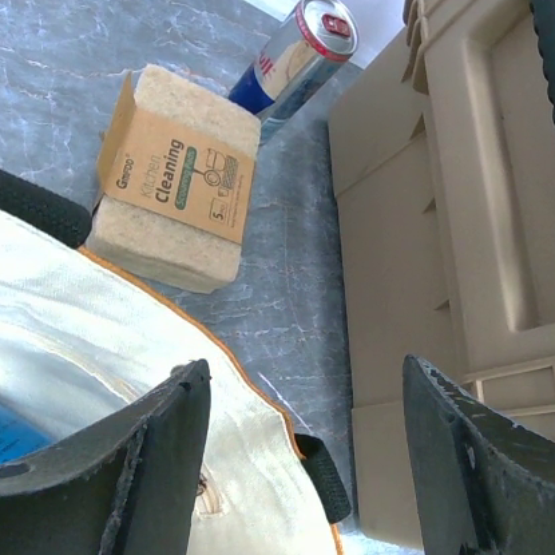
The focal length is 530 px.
1. How wide should I open the fingers to get around the drink can near x=314, y=39? In millimetres, please. A rough figure will do. Digits only.
50
2. depth of the drink can near x=314, y=39
In millimetres, please. A rough figure will do. Digits only.
367
3. Work out how long the drink can near x=314, y=39 is. In millimetres, please. A rough figure will do. Digits only.
108
